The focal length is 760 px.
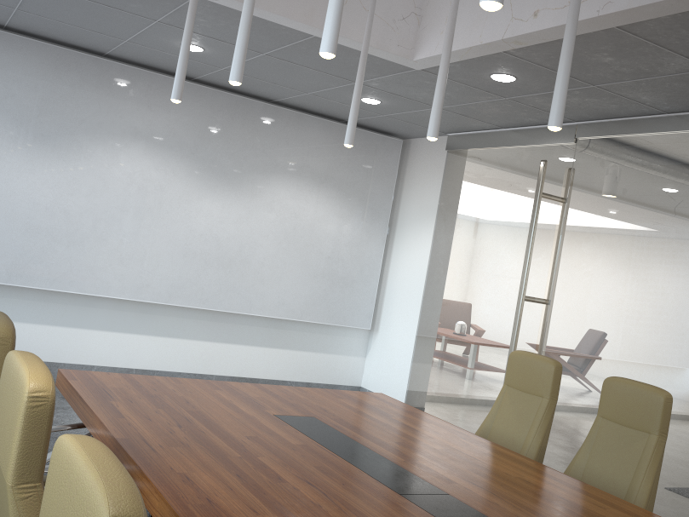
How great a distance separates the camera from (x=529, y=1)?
198 inches

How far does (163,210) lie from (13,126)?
1.76 meters

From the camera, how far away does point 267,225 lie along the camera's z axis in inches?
349

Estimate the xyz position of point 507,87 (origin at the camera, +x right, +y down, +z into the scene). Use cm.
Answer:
(140, -147, 651)

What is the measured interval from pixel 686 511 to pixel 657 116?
3239mm

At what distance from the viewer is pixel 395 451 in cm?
386

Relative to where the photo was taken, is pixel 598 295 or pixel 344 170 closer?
pixel 598 295

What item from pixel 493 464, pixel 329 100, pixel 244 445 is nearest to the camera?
pixel 244 445

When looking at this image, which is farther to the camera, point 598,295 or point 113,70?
point 113,70

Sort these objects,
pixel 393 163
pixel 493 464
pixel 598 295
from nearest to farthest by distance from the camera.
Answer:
pixel 493 464 < pixel 598 295 < pixel 393 163

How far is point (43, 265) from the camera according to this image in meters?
7.60

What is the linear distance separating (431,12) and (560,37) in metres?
1.33

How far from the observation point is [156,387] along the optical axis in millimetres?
4325

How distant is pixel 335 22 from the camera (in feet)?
10.1

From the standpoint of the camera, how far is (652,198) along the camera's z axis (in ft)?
21.6

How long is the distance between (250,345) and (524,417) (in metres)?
4.69

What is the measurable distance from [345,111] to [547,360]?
4.60 metres

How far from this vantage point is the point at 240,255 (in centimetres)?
871

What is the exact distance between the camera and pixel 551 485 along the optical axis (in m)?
3.76

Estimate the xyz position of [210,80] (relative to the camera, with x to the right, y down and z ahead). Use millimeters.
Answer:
(-1479, -1969, 8242)

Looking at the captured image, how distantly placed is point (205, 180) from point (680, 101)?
4836 mm

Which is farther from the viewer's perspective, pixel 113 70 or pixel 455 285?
pixel 455 285

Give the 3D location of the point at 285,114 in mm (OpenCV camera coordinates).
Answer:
(-695, -1701, 8850)
